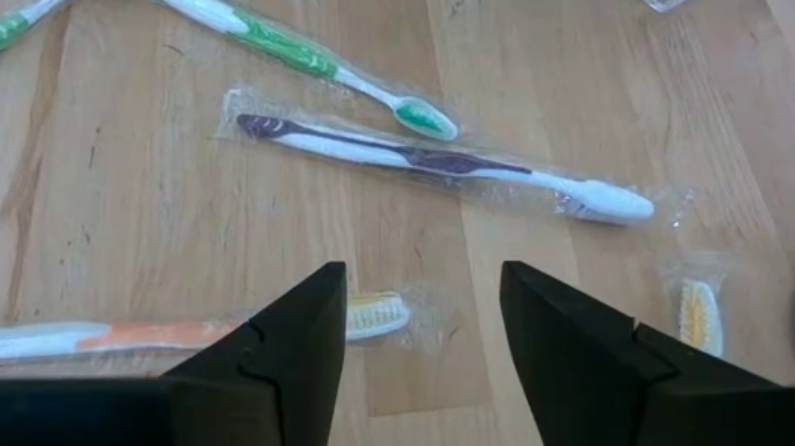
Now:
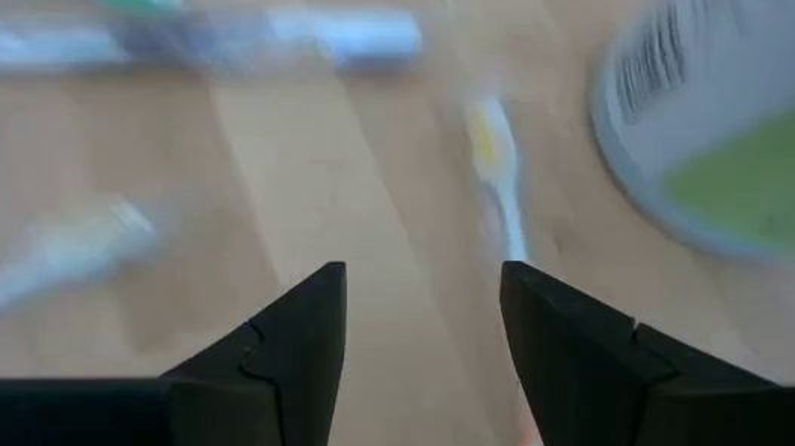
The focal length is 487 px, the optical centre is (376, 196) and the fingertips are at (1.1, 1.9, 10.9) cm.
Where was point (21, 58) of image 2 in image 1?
[330, 150]
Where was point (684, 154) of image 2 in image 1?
out of view
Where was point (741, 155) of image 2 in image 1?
out of view
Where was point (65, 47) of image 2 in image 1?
[364, 150]
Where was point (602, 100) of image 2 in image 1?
out of view
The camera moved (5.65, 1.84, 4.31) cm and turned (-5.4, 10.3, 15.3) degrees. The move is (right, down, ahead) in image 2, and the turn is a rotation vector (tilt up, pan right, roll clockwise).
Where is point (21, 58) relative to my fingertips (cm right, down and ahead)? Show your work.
In image 1: (330, 150)
Lens distortion: small
Corrected for the turn = (330, 150) rotated by (5.4, -10.3, -15.3) degrees = (221, 128)
Parallax in x = 221 - 21 = 200 px
Pixels from centre = 221 - 376 = -155 px
Depth = (focal length · move right - pixels from centre · move ahead) / parallax = (487 · 5.65 - (-155) · 4.31) / 200 = (2751.55 - (-668.05)) / 200 = 3419.6 / 200 = 17.1 cm
Right of the camera = (x - centre x) · depth / focal length = (21 - 376) · 17.1 / 487 = -12.5 cm
Down from the camera = (y - centre y) · depth / focal length = (58 - 196) · 17.1 / 487 = -4.8 cm
From the fingertips = (right, down, depth) - fingertips = (-12.5, -4.8, 17.1) - (1.1, 1.9, 10.9) = (-13.6, -6.7, 6.2) cm
Between the fingers? no
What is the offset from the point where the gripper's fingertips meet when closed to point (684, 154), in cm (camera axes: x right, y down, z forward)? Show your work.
In image 1: out of view, so can't triangulate
Estimated depth ≈ 14.2 cm
Right of the camera = (x - centre x) · depth / focal length = (684 - 376) · 14.2 / 487 = 9.0 cm
Down from the camera = (y - centre y) · depth / focal length = (154 - 196) · 14.2 / 487 = -1.2 cm
From the fingertips = (right, down, depth) - fingertips = (9.0, -1.2, 14.2) - (1.1, 1.9, 10.9) = (7.9, -3.1, 3.3) cm
Between the fingers? no
